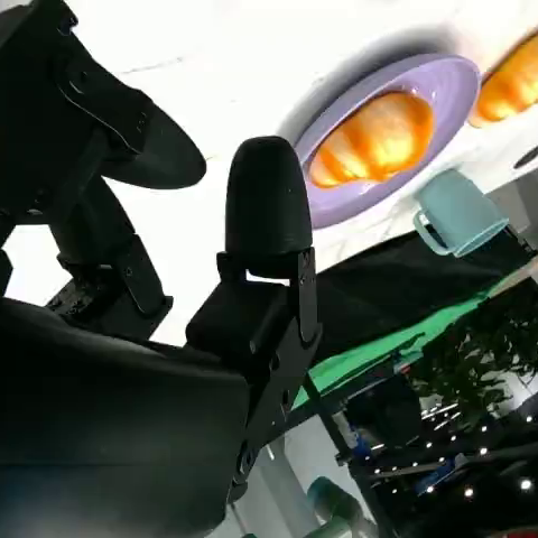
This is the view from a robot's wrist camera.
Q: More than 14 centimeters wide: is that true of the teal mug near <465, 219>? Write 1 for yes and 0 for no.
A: 0
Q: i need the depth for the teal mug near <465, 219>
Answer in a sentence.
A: From where the picture was taken, the teal mug near <465, 219> is about 543 millimeters away.
